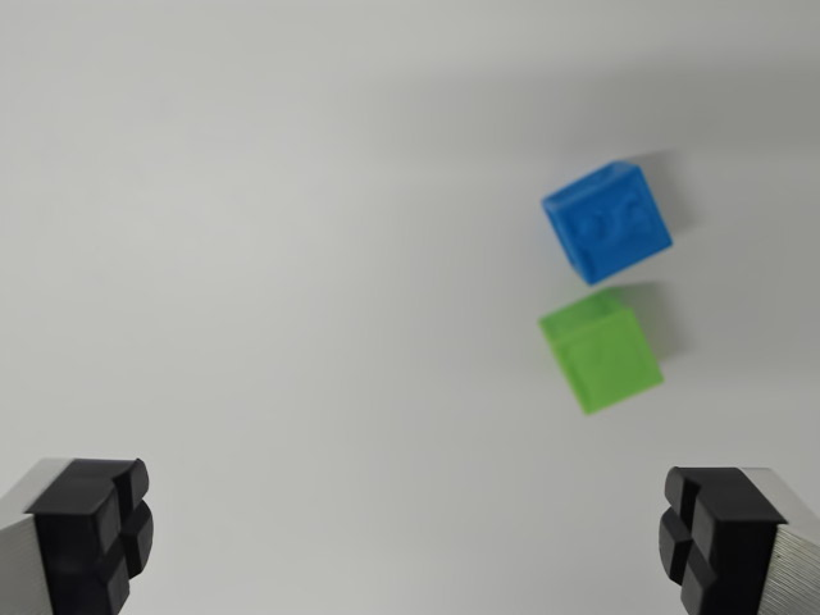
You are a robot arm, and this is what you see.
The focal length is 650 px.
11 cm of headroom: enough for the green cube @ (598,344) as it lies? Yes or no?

yes

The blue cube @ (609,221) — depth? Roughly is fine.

39 cm

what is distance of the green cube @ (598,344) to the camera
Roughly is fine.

41 cm

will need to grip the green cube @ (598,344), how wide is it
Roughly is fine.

5 cm

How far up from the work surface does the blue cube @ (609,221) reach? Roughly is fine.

5 cm

